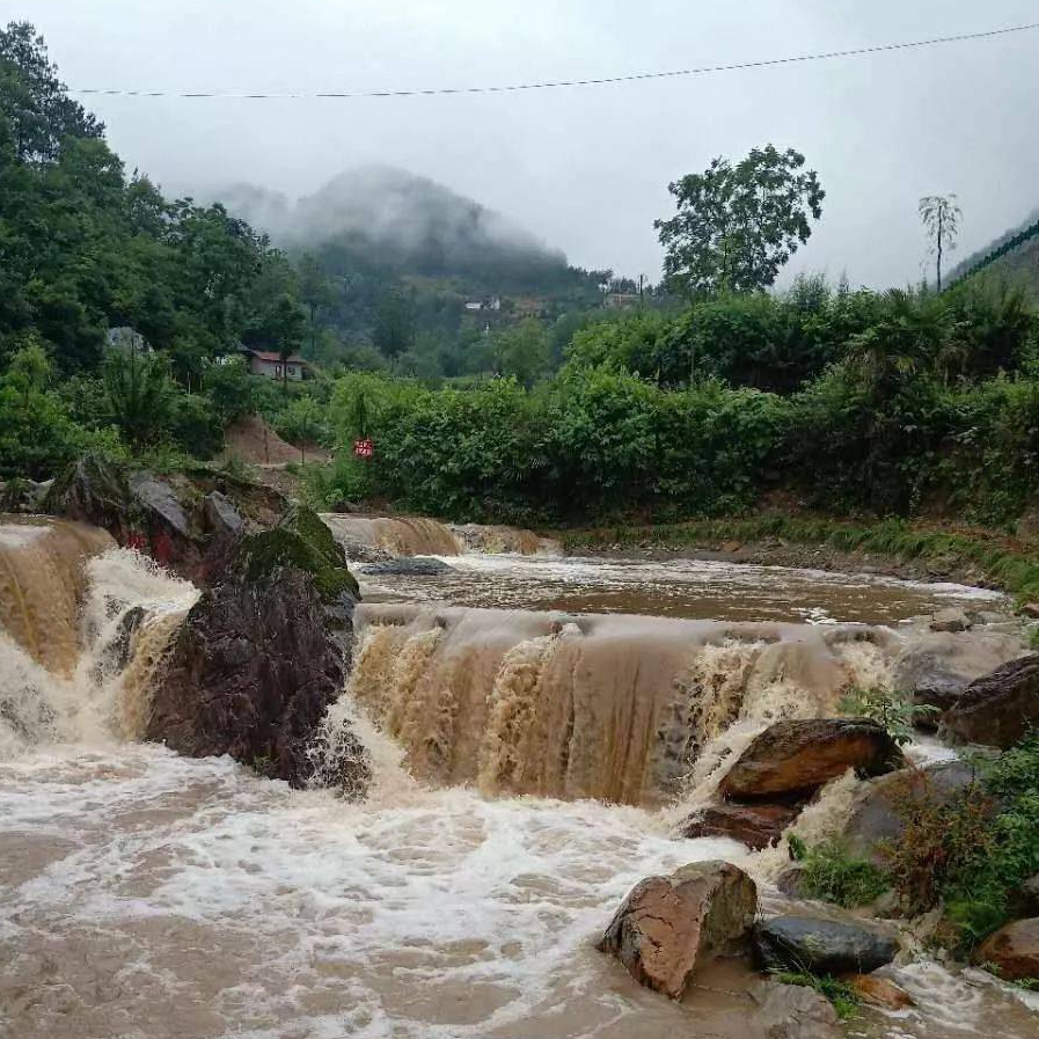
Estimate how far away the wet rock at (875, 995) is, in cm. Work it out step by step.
Edges: (847, 983), (912, 1000)
True span ~ 30.7 cm
Apparent span = sqrt((912 - 847)**2 + (1000 - 983)**2) = 67 px
Focal length ~ 1050 px
Distance = focal length * true span / apparent span = 1050 * 30.7 / 67 = 481.1 cm
